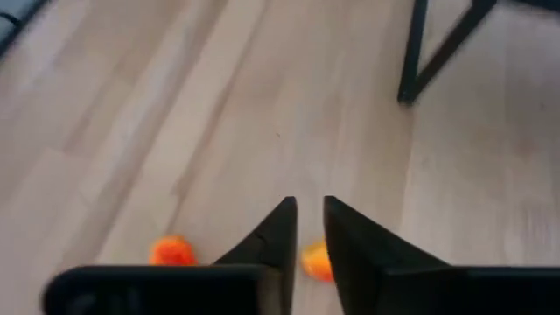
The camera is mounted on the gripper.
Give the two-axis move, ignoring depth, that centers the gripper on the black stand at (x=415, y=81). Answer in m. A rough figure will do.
Translate 0.11 m right and 0.03 m up.
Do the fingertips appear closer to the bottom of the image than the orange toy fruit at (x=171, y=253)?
No.
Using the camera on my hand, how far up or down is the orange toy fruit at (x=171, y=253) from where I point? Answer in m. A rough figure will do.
Shift 0.08 m down to line up.
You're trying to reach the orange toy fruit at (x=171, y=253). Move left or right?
The answer is left.
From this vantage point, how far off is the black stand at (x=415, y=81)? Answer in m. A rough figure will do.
0.26 m from the camera.
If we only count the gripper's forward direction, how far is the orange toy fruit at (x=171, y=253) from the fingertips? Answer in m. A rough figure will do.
Approx. 0.08 m.
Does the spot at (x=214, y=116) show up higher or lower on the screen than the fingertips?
The spot at (x=214, y=116) is higher in the frame.
